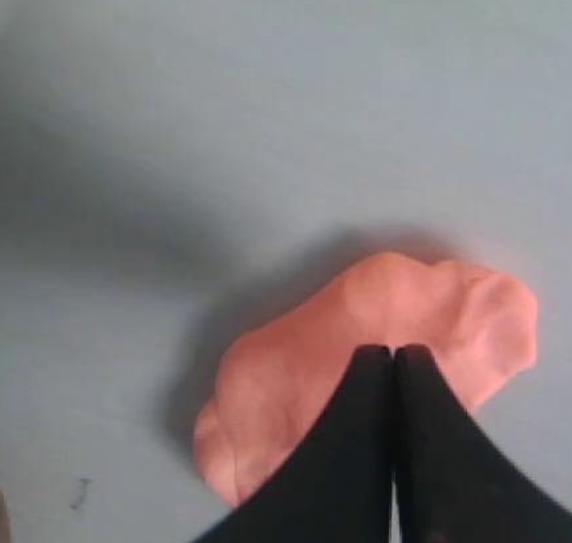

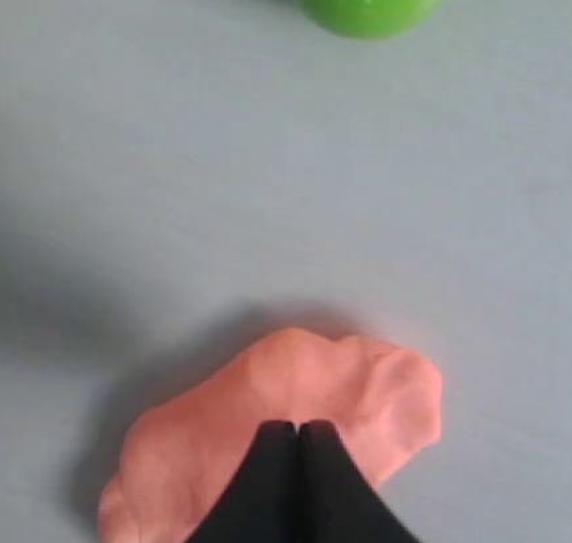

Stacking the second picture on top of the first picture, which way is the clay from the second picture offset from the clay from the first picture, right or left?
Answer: left
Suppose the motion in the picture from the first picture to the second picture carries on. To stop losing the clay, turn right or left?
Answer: left
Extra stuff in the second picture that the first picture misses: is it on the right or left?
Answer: right
